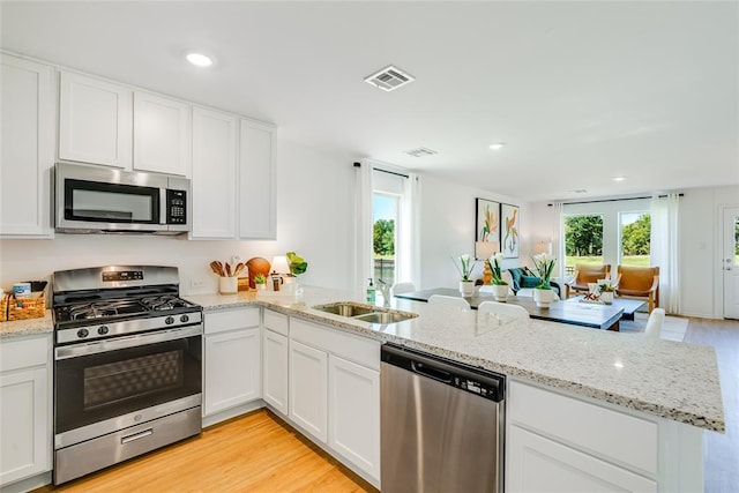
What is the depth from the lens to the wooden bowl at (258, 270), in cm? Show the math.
Edge pixels: (254, 257), (254, 288)
Physical span across the line of sight ≈ 29.7 cm
Apparent span = 288 - 257 = 31 px
Focal length ≈ 340 px
Depth = focal length * physical span / apparent span = 340 * 29.7 / 31 = 325.7 cm
